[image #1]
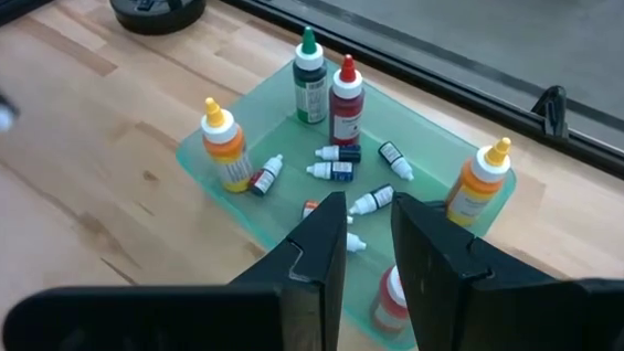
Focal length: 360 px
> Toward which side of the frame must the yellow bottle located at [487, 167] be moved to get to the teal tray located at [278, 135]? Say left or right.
left
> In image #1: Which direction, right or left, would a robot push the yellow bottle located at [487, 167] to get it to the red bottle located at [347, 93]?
left
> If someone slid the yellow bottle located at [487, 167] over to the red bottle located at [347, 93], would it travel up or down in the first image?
up
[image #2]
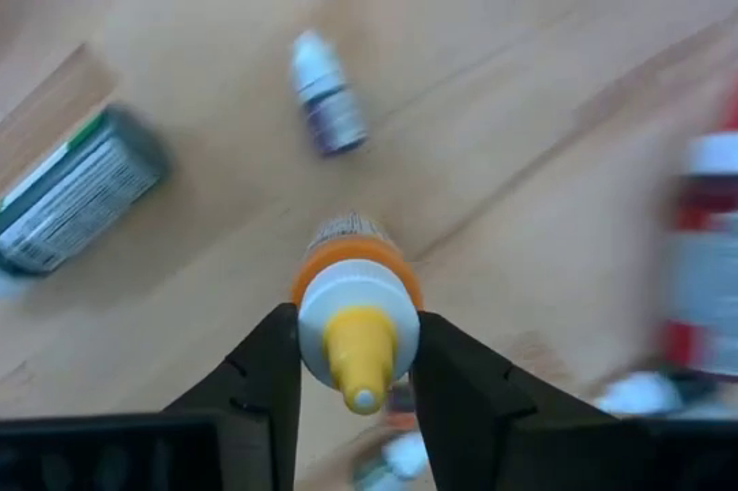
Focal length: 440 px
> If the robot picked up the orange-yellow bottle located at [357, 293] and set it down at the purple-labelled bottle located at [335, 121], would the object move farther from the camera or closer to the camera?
farther
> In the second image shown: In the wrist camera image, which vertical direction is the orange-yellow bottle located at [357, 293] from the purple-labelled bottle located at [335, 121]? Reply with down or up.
down
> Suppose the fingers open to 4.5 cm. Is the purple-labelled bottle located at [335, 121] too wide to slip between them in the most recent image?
no
